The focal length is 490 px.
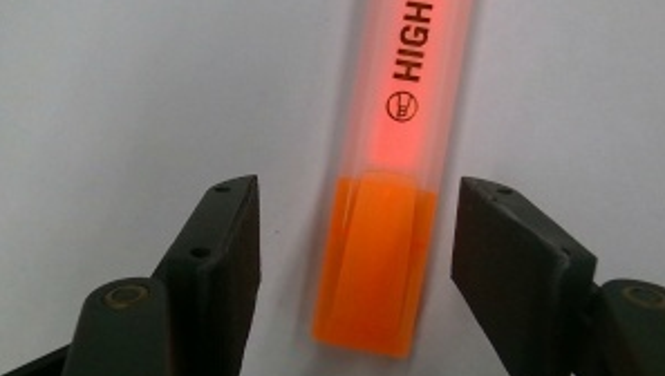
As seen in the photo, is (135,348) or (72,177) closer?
(135,348)

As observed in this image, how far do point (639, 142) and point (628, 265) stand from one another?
32 mm

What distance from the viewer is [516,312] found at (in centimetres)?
7.8

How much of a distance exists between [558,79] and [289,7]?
7.3 centimetres

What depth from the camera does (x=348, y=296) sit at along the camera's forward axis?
0.11 m

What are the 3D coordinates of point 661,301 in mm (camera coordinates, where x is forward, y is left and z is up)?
(68, -47, -16)

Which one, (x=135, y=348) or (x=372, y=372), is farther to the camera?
(x=372, y=372)

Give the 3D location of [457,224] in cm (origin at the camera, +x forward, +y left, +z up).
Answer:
(11.3, -2.9, -0.9)

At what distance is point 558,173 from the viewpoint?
0.12m

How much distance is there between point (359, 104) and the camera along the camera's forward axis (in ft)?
0.42

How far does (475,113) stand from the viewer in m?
0.13

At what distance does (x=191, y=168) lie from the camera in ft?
0.43

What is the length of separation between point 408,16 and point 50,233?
11.0 centimetres

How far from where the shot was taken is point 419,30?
116 millimetres

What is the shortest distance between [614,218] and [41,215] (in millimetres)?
152

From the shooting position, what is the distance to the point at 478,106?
0.13 metres

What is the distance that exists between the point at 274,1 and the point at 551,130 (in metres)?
0.08

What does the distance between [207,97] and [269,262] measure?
48 millimetres

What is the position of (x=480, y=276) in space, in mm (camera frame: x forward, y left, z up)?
(91, -28, -17)

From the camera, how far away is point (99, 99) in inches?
5.24
